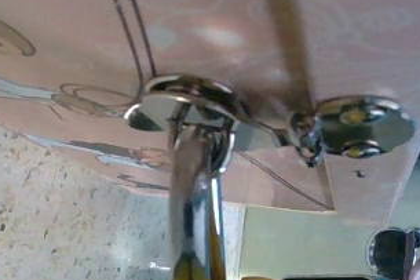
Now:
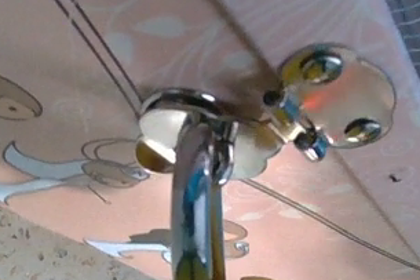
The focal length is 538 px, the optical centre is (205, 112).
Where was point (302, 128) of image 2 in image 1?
moved
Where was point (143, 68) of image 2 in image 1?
moved
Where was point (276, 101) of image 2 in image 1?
moved
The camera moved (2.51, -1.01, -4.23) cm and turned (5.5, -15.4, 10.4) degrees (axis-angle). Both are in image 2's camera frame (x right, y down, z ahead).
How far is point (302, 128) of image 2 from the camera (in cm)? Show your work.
Same point in image 1: it moved, so can't triangulate
Depth: about 6.7 cm
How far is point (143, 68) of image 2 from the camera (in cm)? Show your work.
Same point in image 1: it moved, so can't triangulate
Depth: about 6.1 cm
